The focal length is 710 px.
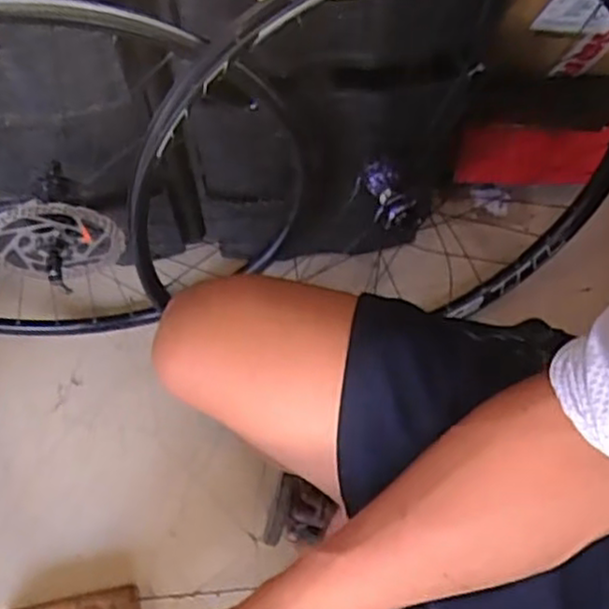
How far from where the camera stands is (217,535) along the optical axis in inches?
37.86

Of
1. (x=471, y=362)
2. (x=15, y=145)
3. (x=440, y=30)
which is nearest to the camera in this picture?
(x=471, y=362)

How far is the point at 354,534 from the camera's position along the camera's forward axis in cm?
43.8

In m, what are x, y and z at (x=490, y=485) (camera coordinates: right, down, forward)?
(0.098, 0.095, 0.395)

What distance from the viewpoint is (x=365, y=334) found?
483 millimetres

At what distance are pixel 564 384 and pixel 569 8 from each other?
55.2 cm

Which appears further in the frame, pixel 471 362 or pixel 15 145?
pixel 15 145

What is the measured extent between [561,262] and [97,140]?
0.700 m

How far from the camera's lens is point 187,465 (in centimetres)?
96.8

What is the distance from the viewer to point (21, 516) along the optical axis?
958 millimetres

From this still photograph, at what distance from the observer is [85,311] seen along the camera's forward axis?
3.461 ft

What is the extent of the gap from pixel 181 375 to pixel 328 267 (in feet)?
2.024

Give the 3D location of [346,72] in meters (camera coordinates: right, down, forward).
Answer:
(0.043, -0.242, 0.734)

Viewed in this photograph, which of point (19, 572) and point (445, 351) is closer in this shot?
point (445, 351)

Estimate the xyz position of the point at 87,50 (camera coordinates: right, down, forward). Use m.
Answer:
(-0.196, -0.228, 0.616)

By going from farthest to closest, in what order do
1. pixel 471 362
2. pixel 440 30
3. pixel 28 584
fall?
pixel 28 584
pixel 440 30
pixel 471 362

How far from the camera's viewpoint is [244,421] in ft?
1.633

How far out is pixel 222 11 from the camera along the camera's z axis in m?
0.649

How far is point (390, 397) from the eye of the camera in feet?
1.525

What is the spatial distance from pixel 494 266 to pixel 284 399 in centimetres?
60.6

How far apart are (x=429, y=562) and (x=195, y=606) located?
615mm

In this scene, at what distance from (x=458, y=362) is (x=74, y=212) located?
0.452m

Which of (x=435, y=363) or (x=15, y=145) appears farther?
(x=15, y=145)
